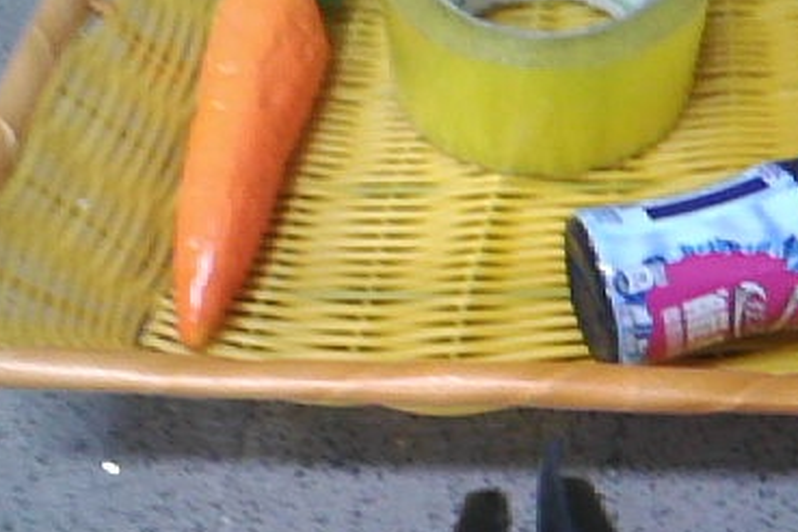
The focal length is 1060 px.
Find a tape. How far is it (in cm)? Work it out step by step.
Pixel: (565, 102)
Opposite edges: (386, 20), (703, 20)
Size in the image = 703 - 386 = 317 px
True size: about 10.0 cm
Distance = focal length * true size / size in the image = 1060 * 10.0 / 317 = 33.4 cm
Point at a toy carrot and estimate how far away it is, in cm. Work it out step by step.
Pixel: (267, 55)
Opposite edges: (200, 75), (314, 102)
Size in the image = sqrt((314 - 200)^2 + (102 - 75)^2) = 117 px
True size: about 3.7 cm
Distance = focal length * true size / size in the image = 1060 * 3.7 / 117 = 33.5 cm
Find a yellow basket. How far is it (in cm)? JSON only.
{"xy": [405, 290], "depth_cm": 33.3}
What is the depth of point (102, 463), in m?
0.310
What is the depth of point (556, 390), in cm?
24.2
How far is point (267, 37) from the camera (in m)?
0.353
